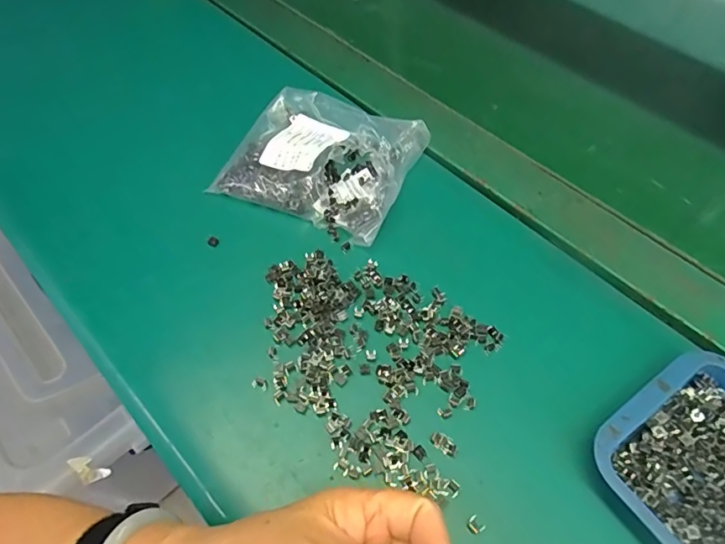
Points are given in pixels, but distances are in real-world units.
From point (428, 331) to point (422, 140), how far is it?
18.2cm

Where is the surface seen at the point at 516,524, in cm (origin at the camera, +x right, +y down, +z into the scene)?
(8.6, 14.1, 27.4)

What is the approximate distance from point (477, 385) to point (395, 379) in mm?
53

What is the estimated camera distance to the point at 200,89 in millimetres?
794

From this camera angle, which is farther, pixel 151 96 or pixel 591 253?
pixel 151 96

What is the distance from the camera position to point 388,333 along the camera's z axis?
0.33 meters

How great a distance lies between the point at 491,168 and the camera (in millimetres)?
417

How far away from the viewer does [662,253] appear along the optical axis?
0.37 m

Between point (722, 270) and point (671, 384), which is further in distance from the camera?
point (722, 270)

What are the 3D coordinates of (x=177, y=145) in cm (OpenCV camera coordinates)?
(-32.3, -22.0, 85.6)

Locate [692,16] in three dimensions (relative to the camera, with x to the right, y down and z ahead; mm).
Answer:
(355, -275, 528)

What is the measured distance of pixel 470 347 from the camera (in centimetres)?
33.0

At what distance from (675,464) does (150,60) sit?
0.79 meters

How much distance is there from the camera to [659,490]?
27.7 centimetres

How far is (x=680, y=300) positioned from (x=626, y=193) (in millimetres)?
107

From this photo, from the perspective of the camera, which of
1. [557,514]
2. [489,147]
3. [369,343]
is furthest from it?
[489,147]

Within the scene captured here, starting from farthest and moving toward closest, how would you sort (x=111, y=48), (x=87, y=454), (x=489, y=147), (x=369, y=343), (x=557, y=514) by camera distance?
(x=111, y=48)
(x=87, y=454)
(x=489, y=147)
(x=369, y=343)
(x=557, y=514)

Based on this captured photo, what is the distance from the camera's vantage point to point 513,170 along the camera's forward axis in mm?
415

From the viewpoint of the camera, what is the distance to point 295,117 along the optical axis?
0.43m

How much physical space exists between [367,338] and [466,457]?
9.6 cm

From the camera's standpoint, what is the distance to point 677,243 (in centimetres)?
38.8

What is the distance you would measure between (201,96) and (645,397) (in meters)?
0.76

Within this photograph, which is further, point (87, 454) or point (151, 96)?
point (151, 96)
